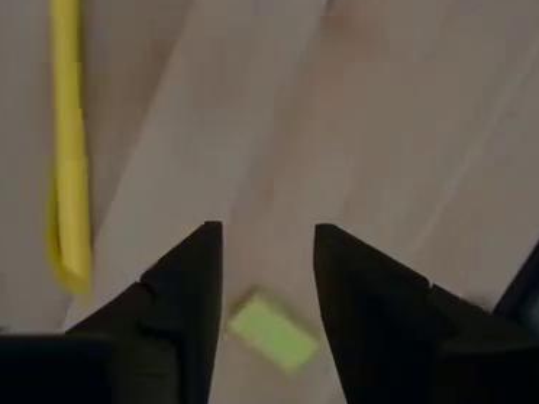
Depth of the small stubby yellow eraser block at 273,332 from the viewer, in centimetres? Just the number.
22.3
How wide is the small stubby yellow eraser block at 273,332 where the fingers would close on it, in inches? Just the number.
1.0
